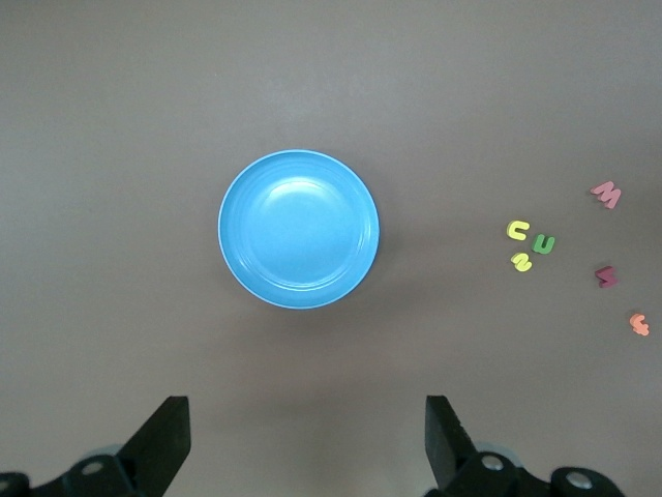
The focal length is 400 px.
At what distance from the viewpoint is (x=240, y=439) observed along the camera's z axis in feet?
1.901

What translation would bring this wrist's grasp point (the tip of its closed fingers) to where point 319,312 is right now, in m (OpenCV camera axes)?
(-0.010, 0.017, 0.375)

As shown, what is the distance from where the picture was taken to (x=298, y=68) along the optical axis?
474mm

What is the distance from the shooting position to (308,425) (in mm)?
575

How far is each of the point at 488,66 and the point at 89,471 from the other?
52.5 centimetres

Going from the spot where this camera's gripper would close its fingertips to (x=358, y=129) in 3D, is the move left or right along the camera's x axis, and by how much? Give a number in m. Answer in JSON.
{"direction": "right", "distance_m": 0.040}

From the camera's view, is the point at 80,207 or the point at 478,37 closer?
the point at 478,37

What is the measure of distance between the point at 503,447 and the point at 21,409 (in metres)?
0.699

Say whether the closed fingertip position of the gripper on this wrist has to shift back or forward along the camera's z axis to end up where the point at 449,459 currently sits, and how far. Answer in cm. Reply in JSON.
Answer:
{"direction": "back", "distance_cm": 4.6}

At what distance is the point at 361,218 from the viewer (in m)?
0.502

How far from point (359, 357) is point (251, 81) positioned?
1.253 ft

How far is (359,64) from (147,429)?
1.493 feet

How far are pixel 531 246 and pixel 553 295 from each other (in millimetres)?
77

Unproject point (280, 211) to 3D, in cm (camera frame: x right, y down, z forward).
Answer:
(-6.7, -5.2, 50.7)

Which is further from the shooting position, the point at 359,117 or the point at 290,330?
the point at 290,330

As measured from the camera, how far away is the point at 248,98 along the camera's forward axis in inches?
18.97

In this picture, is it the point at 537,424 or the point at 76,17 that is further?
the point at 537,424

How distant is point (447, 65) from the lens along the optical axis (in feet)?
1.553

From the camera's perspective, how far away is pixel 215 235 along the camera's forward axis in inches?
20.39

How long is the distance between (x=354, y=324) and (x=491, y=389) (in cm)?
21.9

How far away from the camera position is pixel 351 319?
0.542 m

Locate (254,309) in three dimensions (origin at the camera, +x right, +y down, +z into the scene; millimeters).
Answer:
(-106, 75, 538)

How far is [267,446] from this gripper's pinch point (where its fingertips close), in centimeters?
48.0

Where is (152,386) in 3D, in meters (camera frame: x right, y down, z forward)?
(-0.256, 0.188, 0.562)

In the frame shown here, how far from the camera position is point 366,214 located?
0.496 meters
